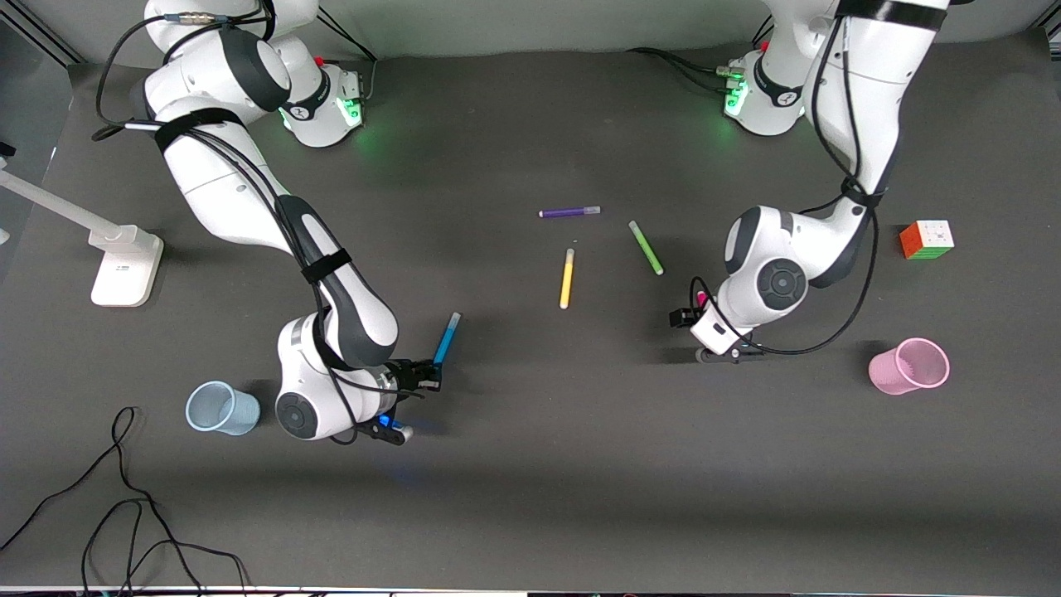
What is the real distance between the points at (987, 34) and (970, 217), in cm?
51.9
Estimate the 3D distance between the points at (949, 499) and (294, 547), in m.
1.157
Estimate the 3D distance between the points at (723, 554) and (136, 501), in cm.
106.9
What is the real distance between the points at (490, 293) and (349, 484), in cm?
45.2
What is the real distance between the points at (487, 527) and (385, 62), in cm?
110.0
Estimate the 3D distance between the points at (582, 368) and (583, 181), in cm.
42.2
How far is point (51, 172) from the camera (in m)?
1.290
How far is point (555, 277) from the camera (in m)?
1.127
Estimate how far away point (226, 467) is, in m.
1.014
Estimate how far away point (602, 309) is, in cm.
110.2
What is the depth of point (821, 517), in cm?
94.5
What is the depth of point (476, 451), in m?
1.015
